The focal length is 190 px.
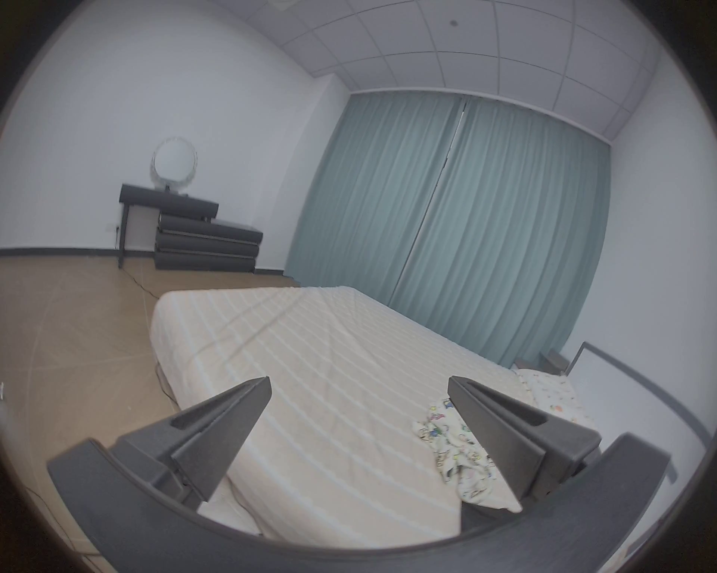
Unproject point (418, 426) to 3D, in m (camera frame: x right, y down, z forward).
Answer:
(0.175, 0.404, 0.469)

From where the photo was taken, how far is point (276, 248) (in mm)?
2458

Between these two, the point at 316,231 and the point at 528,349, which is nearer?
the point at 528,349

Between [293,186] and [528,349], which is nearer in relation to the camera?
[528,349]

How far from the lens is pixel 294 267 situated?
2.60 meters

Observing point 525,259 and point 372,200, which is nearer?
point 525,259

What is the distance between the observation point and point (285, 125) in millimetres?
2007

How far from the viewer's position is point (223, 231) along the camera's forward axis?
180.7cm

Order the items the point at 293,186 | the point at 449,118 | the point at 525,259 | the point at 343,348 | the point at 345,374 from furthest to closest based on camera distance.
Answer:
the point at 293,186 > the point at 449,118 > the point at 525,259 > the point at 343,348 > the point at 345,374

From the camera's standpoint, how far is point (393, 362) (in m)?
0.81

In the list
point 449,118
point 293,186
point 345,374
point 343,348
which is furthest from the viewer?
point 293,186

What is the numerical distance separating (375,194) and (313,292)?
1.34 meters

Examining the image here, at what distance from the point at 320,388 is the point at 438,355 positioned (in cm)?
78.1

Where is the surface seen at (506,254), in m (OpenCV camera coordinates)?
(1.296, -0.275, 1.411)

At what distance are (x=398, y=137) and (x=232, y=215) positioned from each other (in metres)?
2.18

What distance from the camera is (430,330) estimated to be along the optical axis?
144.4 centimetres

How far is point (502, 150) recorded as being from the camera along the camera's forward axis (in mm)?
1328

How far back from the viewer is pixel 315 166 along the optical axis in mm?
2323

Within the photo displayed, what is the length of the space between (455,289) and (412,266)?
18.17 inches

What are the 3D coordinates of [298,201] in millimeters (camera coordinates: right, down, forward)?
(-775, -1130, 2391)

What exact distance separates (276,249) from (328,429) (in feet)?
8.02

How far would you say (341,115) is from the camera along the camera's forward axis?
217.2 cm

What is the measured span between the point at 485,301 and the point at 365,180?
1.78 metres
